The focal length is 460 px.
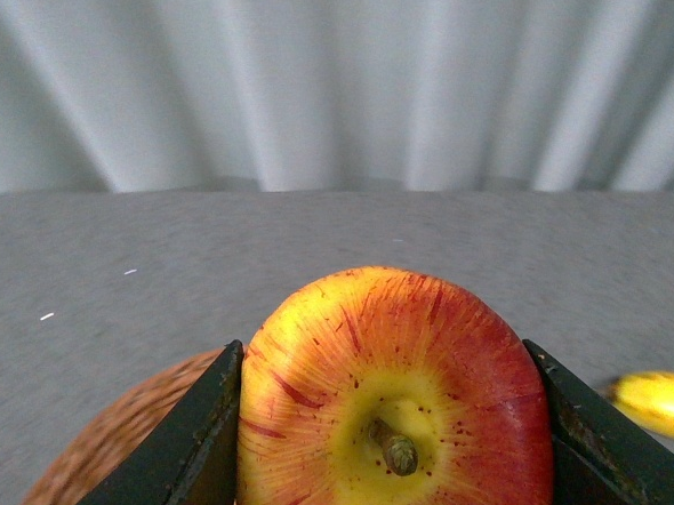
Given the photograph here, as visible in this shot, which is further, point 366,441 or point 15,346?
point 15,346

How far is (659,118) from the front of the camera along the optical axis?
1.333 ft

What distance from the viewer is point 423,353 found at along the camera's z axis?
0.079 m

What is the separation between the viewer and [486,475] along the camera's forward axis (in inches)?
2.89

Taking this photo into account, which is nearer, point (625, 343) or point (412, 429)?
point (412, 429)

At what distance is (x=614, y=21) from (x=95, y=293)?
442 millimetres

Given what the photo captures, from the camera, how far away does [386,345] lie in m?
0.079

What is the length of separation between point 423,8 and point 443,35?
3.1 cm

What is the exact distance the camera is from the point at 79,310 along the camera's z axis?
340 mm

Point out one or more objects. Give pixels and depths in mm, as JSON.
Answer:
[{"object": "red apple", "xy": [395, 373], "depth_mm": 79}]

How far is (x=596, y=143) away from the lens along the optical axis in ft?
1.350

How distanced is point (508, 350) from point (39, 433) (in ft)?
1.033

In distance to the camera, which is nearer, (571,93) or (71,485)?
(71,485)

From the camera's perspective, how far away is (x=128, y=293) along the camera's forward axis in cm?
34.8

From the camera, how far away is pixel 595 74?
370mm

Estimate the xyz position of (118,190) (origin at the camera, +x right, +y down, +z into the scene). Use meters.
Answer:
(-0.205, -0.058, 0.424)

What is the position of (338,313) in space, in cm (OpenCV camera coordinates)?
(0.0, 1.1, 8.1)

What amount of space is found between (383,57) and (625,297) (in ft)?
0.812
